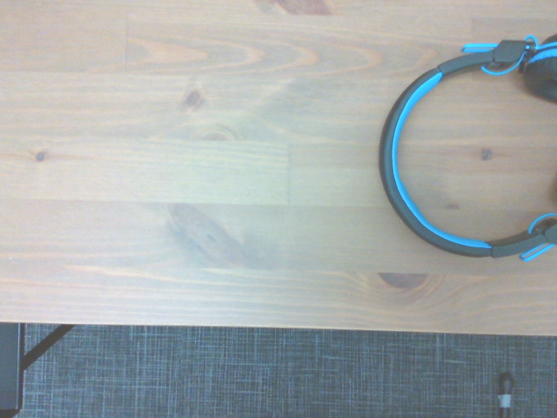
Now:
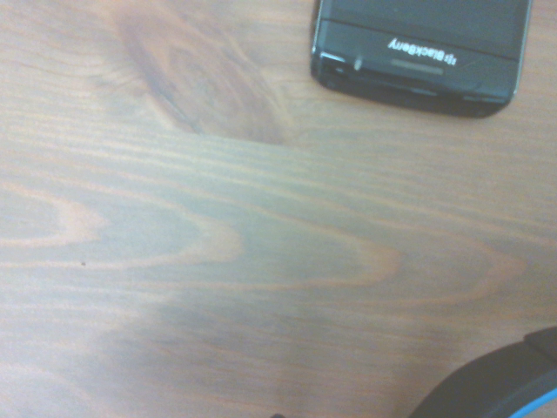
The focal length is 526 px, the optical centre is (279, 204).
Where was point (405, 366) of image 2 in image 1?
[390, 98]
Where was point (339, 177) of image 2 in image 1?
[355, 25]
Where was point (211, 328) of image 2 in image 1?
[309, 91]
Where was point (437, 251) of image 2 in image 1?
[399, 51]
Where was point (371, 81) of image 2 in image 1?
out of view
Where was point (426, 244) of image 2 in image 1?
[394, 48]
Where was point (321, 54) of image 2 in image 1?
out of view
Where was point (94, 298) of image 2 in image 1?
[263, 83]
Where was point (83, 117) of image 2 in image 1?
[251, 13]
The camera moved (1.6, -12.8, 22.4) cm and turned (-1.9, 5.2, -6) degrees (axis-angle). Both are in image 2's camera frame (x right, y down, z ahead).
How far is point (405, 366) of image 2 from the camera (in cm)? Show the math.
Match in image 1: (390, 98)
Lens distortion: small
With the camera's turn undone = (390, 98) rotated by (1.9, -5.2, 6) degrees = (353, 91)
Parallax in y = 91 - 366 = -275 px
Pixels from centre = 91 - 204 = -113 px
Depth = (focal length * move down - pixels from centre * move ahead) / parallax = (526 * (-12.8) - (-113) * 22.4) / (-275) = (-6732.8 - (-2531.2)) / (-275) = -4201.6 / (-275) = 15.3 cm
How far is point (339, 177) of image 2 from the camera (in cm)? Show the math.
Match in image 1: (355, 25)
Lens distortion: small
With the camera's turn undone = (355, 25) rotated by (1.9, -5.2, 6) degrees = (327, 14)
Parallax in y = 14 - 177 = -163 px
Pixels from centre = 14 - 204 = -190 px
Depth = (focal length * move down - pixels from centre * move ahead) / parallax = (526 * (-12.8) - (-190) * 22.4) / (-163) = (-6732.8 - (-4256)) / (-163) = -2476.8 / (-163) = 15.2 cm
